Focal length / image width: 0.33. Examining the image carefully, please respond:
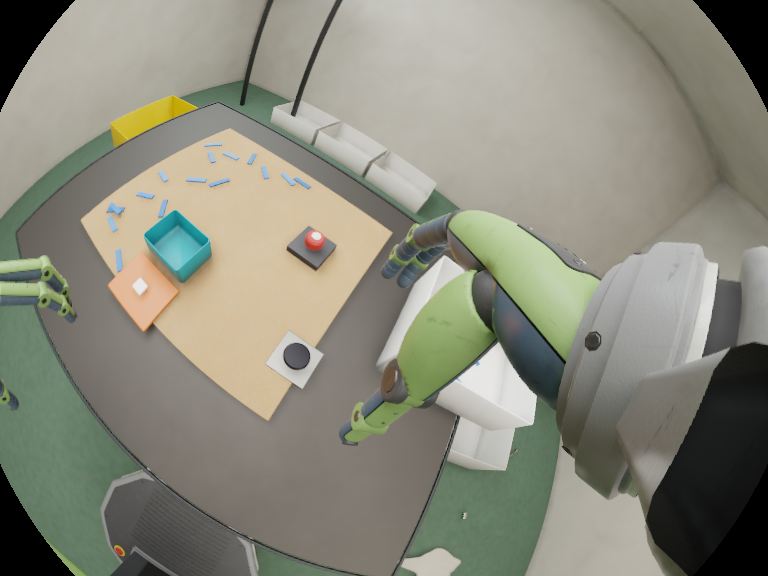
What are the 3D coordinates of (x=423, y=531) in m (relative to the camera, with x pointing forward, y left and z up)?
(0.908, -0.212, -1.305)

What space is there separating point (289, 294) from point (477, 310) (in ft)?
1.619

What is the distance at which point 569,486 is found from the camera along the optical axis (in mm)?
1231

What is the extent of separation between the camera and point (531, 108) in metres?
1.575

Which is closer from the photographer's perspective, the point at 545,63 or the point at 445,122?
the point at 545,63

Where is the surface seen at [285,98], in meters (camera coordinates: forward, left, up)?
(2.321, 1.192, 2.293)

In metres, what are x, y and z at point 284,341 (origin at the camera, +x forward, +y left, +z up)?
(0.460, 0.193, -0.104)

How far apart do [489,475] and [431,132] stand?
9.462 feet

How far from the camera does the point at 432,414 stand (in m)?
0.534

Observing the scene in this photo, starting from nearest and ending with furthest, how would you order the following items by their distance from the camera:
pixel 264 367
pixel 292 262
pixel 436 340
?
pixel 436 340 < pixel 264 367 < pixel 292 262

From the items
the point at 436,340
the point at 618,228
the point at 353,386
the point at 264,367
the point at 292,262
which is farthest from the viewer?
the point at 618,228

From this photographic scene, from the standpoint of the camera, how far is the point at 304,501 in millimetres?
330

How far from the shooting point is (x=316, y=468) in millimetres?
375

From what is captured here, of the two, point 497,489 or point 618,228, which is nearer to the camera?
point 497,489

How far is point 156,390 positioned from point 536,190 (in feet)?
9.392

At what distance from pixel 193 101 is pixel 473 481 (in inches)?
163.01

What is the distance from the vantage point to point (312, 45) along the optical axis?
1.755m

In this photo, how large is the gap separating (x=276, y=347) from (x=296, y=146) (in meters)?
0.718

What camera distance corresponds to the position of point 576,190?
1867 millimetres

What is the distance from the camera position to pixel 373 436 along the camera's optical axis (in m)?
0.453

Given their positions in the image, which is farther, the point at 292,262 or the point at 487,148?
the point at 487,148

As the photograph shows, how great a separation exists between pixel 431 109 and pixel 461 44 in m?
0.733

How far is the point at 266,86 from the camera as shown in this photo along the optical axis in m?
2.245
